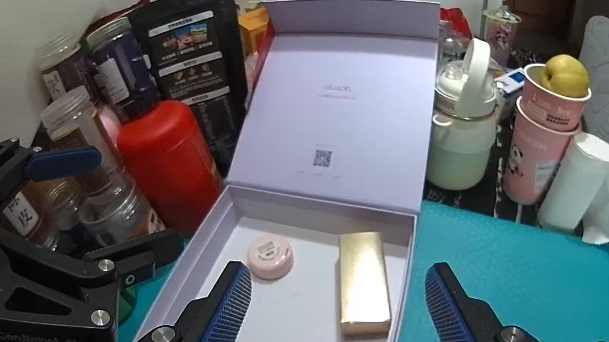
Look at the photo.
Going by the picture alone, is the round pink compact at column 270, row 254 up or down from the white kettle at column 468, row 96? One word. down
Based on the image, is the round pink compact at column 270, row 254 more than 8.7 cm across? no
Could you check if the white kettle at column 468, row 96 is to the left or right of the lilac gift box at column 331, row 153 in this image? right
